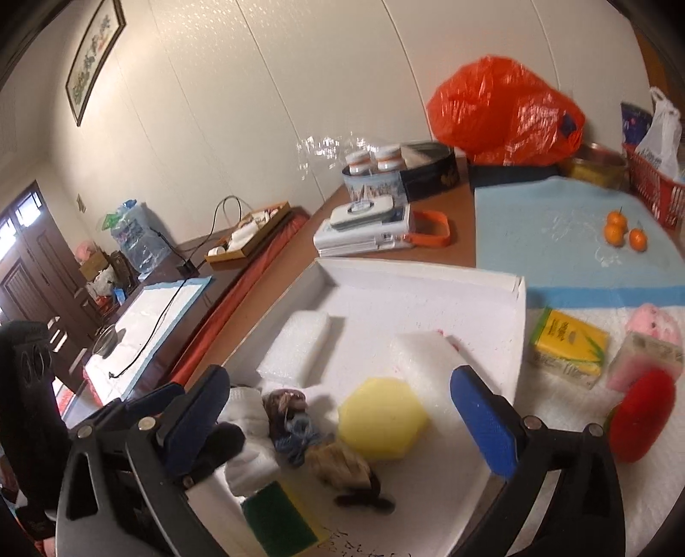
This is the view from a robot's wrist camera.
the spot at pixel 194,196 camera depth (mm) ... 1038
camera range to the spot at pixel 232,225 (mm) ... 1086
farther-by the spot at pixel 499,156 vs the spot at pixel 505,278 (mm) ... 160
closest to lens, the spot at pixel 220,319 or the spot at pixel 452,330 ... spot at pixel 452,330
